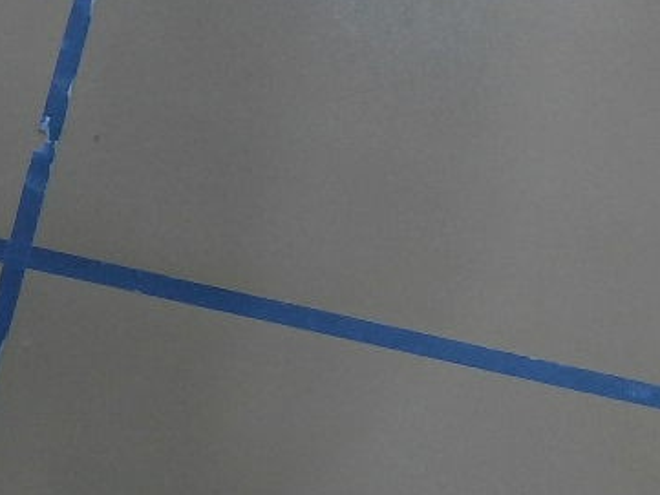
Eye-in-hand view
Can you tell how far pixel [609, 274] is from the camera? 38cm
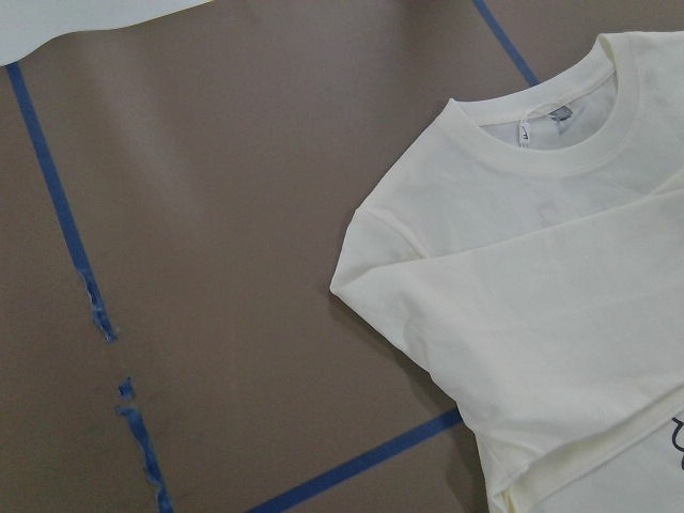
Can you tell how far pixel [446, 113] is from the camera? 41cm
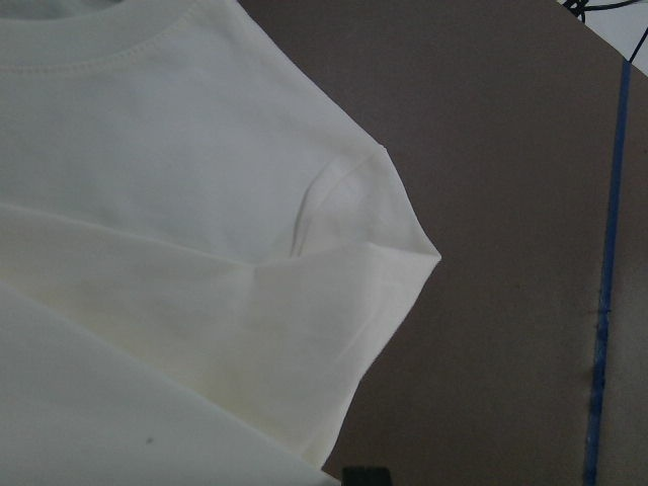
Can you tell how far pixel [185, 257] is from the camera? 19cm
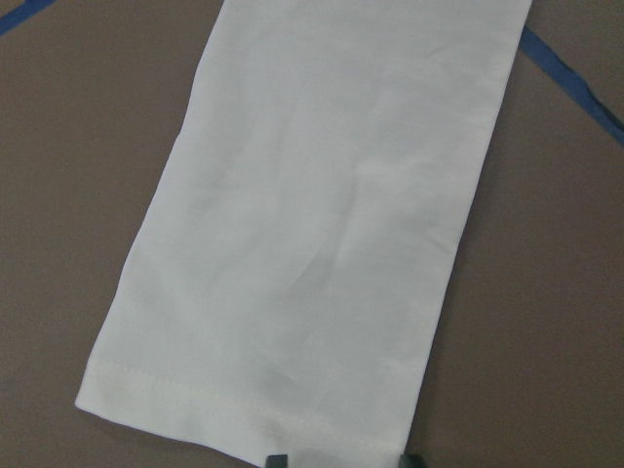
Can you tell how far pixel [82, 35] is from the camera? 21cm
